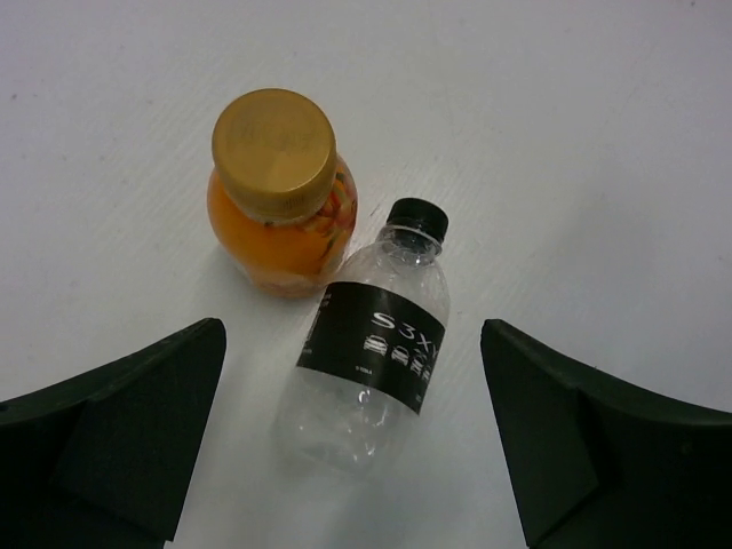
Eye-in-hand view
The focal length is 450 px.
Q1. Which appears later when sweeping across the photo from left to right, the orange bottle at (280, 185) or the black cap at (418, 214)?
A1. the black cap

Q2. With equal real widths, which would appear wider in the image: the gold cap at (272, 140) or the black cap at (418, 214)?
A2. the gold cap

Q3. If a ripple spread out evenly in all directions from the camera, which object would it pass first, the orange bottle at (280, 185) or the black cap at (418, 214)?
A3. the orange bottle

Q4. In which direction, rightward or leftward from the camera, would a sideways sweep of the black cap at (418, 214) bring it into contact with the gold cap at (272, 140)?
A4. leftward

